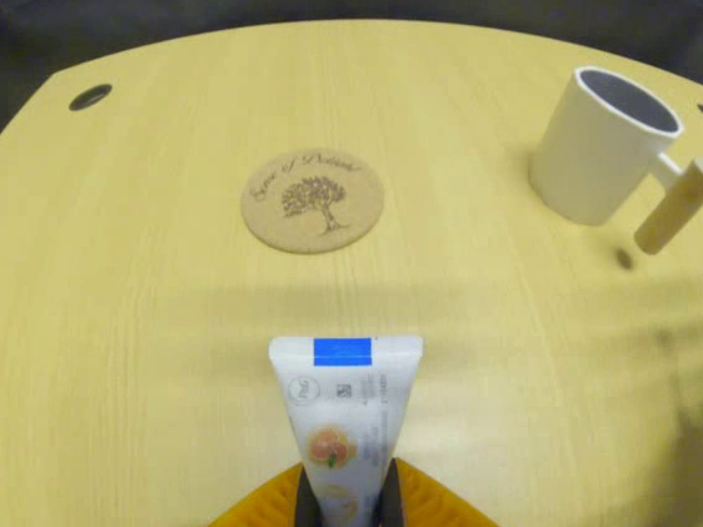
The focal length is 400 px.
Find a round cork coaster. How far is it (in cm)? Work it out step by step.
Pixel: (312, 197)
Edges: (242, 200), (383, 200)
Size in pixels = 383 - 242 = 141 px
True size ~ 10.3 cm
Distance = focal length * true size / size in pixels = 400 * 10.3 / 141 = 29.2 cm
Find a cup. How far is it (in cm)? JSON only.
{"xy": [612, 132], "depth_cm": 19.4}
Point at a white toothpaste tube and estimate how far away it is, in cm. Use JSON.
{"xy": [344, 378], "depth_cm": 10.7}
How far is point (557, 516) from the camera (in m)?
0.172
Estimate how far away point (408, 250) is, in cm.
26.2
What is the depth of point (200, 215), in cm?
27.8
